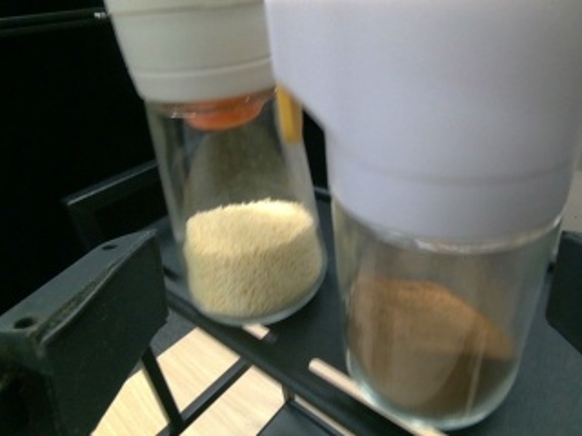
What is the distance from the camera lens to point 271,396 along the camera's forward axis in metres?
0.47

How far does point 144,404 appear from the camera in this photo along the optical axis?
0.48 m

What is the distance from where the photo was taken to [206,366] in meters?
0.52

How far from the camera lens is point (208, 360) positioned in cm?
53.1
